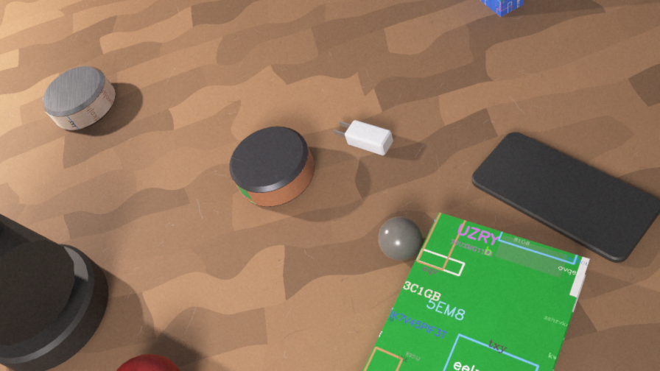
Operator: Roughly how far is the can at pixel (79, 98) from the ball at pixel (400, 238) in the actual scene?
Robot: About 0.457 m apart.
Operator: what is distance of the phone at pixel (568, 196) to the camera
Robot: The camera is 0.549 m from the phone at pixel (568, 196).
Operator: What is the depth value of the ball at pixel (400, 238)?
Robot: 0.531 m, roughly.
